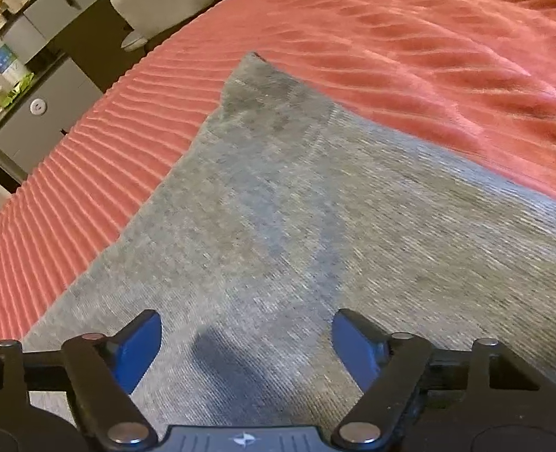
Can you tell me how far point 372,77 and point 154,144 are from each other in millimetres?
194

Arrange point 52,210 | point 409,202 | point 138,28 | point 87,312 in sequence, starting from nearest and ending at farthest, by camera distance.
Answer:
point 409,202
point 87,312
point 52,210
point 138,28

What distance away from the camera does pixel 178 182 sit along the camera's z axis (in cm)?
22.3

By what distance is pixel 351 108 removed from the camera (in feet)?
0.729

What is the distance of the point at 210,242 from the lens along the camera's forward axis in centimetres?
18.9

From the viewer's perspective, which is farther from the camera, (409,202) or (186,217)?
(186,217)

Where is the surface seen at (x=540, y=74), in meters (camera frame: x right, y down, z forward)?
(0.149, -0.082, 0.171)

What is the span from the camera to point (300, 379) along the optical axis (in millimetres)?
135

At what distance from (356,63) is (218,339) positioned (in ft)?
0.626

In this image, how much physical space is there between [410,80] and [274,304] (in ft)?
0.488

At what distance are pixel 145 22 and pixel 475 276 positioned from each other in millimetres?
1327

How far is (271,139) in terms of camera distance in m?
0.204

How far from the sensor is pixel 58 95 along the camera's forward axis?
1.182 meters

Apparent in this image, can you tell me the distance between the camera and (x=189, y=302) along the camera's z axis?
0.173 m

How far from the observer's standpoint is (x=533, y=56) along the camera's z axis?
18.4 cm

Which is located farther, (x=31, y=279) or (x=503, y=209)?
(x=31, y=279)

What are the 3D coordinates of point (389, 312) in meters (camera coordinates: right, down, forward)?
(0.040, 0.031, 0.135)

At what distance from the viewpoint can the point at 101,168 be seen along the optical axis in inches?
14.16

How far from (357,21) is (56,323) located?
0.302 m

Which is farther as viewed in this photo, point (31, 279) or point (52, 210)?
point (52, 210)

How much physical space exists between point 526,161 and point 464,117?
0.142 ft

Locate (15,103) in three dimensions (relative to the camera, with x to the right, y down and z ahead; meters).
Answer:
(-0.911, -0.434, 1.115)

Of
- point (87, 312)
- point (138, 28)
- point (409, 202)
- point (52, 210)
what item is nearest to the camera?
point (409, 202)
